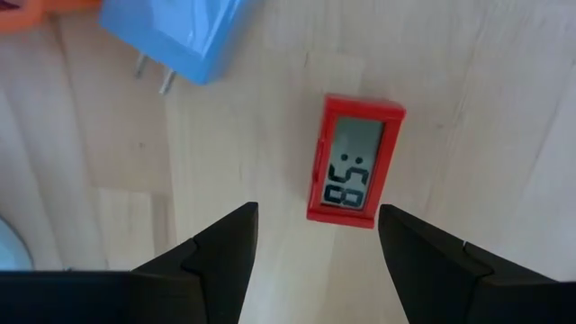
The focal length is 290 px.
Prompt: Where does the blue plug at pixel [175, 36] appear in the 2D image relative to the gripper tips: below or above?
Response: Above.

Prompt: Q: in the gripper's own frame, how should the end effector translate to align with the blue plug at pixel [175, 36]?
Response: 2.1 inches left, 2.5 inches up.

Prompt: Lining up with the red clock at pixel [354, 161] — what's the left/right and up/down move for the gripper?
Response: 0.8 inches right, 0.4 inches up.

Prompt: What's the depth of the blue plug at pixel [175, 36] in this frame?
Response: ~4.2 inches.

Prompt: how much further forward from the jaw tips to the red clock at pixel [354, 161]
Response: ~1.3 inches.

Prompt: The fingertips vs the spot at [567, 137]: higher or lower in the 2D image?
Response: Lower.

